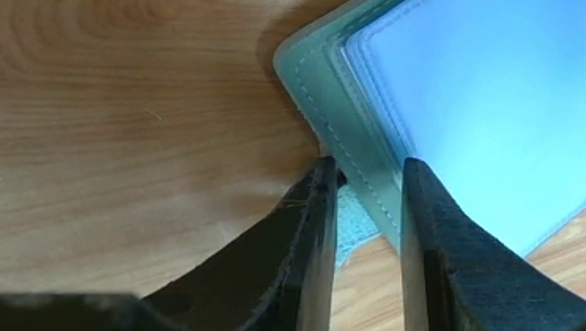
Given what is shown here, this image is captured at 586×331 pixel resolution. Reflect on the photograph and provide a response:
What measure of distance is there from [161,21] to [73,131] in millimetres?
25

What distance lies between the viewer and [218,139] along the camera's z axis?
0.14 metres

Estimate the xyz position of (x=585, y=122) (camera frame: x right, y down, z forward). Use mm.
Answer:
(75, -11, 168)

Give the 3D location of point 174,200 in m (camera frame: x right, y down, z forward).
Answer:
(-0.023, 0.007, 0.142)

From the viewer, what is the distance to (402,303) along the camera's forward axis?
7.54 inches

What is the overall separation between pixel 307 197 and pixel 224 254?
0.03 m

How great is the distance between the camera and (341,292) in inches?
7.05

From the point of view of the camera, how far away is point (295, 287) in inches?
3.21

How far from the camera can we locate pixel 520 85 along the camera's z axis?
152 millimetres

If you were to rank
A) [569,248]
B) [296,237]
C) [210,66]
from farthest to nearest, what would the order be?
[569,248] > [210,66] > [296,237]

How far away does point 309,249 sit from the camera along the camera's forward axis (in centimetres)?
9.6

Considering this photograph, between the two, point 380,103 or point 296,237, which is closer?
point 296,237

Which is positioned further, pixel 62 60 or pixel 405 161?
pixel 405 161

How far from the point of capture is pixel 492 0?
0.450 feet

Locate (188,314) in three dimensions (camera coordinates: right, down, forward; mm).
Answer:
(-10, 15, 73)

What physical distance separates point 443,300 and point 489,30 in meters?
0.08

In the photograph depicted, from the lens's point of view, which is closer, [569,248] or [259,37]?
[259,37]

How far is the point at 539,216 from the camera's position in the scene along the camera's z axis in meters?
0.18

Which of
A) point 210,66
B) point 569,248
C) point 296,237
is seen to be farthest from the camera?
point 569,248

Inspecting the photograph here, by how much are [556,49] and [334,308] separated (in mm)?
86

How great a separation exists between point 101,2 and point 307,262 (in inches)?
2.20

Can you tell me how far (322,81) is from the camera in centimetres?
13.4
